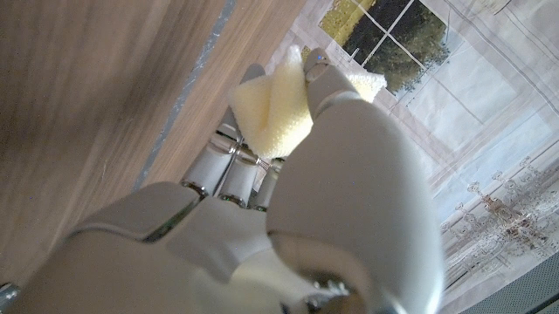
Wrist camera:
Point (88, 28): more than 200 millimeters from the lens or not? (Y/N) N
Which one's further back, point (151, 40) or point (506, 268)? point (506, 268)
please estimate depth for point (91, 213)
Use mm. approx. 201 millimeters
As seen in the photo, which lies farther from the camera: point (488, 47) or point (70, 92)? point (488, 47)
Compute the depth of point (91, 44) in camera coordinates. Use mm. approx. 106 millimeters
